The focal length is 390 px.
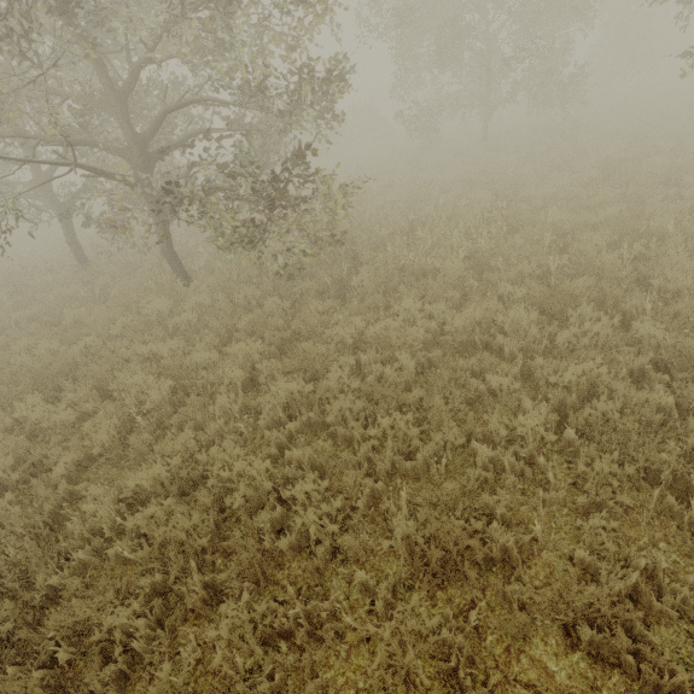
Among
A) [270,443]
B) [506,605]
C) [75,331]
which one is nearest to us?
[506,605]

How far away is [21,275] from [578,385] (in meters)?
19.2

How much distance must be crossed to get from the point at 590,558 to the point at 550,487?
682 millimetres

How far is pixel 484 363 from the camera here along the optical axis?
5.22 meters

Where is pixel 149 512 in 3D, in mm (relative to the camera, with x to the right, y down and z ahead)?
(-2114, 1765, 4107)

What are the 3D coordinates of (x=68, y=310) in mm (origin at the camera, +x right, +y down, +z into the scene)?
(-7399, -963, 10220)

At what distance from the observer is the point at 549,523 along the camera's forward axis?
366 cm

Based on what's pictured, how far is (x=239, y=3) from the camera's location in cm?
646

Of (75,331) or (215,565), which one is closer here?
(215,565)

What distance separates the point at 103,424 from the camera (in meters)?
5.32

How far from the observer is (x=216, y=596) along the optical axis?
3.70 meters

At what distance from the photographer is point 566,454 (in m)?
4.22

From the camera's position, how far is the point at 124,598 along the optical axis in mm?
3643

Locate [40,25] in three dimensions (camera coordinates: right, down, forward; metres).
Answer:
(-4.66, -4.88, 5.87)

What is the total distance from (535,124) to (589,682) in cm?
2214

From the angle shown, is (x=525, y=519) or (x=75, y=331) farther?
(x=75, y=331)

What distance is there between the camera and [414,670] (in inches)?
109

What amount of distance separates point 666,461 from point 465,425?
1.88 m

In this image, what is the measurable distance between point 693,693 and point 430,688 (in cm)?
172

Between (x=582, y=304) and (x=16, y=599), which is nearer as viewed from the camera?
(x=16, y=599)

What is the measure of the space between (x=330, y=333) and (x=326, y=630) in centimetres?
421

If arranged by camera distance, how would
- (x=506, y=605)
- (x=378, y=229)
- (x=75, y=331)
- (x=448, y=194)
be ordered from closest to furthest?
1. (x=506, y=605)
2. (x=75, y=331)
3. (x=378, y=229)
4. (x=448, y=194)

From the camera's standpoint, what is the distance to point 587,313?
562 cm
